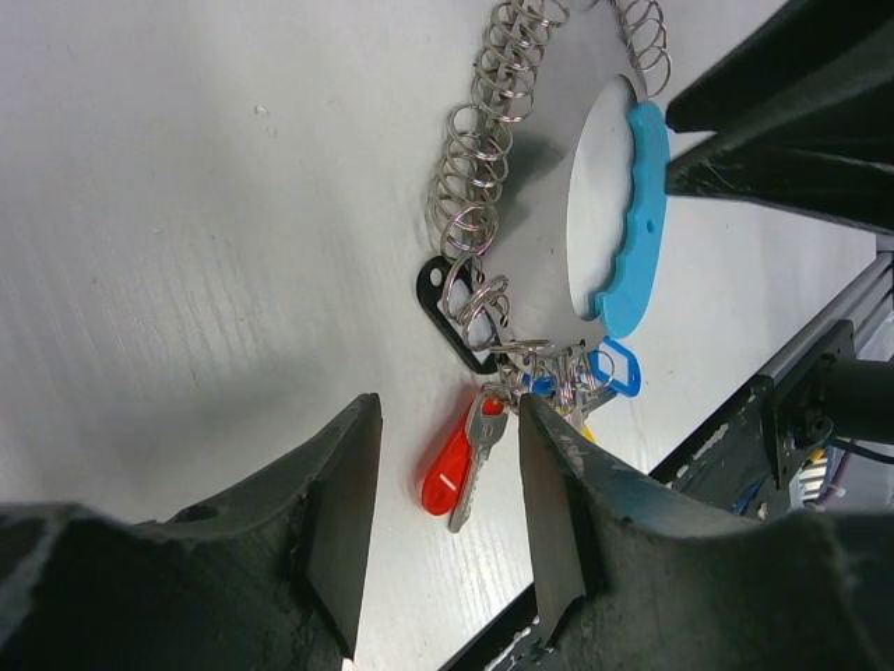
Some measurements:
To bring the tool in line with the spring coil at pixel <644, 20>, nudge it right.
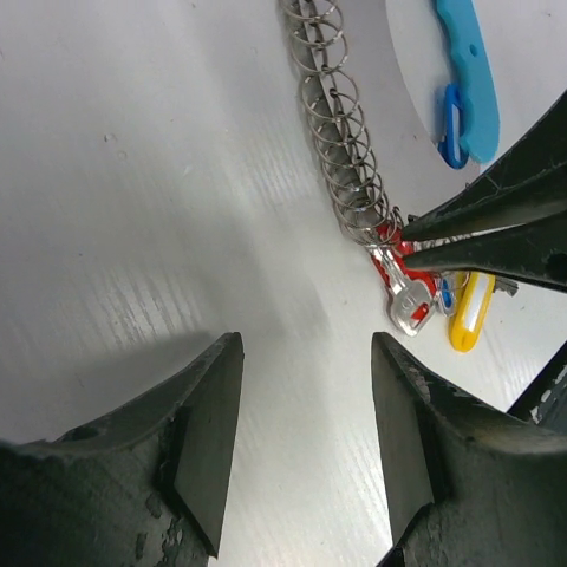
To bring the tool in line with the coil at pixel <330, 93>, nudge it right.
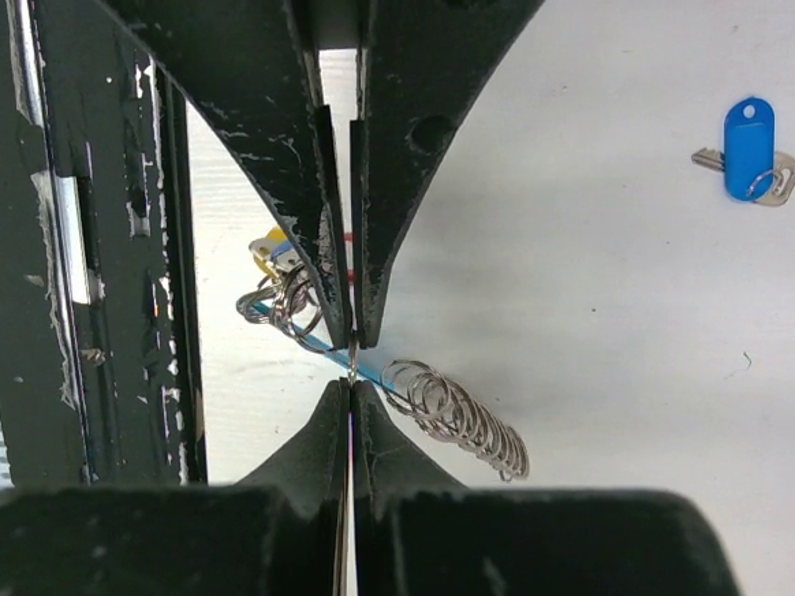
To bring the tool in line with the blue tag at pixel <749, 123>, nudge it right.
